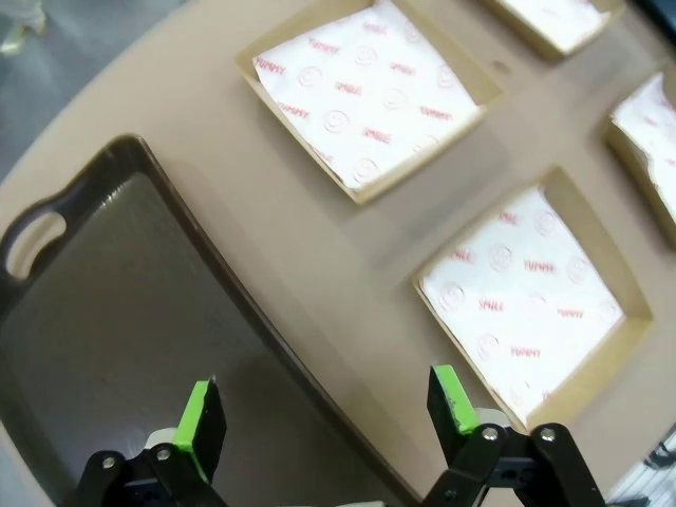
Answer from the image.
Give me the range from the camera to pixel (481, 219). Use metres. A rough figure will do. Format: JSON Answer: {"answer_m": 0.25}
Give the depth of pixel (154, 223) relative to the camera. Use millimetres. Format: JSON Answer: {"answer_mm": 261}
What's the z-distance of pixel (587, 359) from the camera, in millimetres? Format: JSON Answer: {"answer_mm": 233}
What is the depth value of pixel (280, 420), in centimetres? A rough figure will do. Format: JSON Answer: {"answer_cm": 24}
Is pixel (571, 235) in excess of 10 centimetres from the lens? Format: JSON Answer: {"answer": true}
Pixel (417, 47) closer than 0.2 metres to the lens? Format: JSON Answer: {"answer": false}
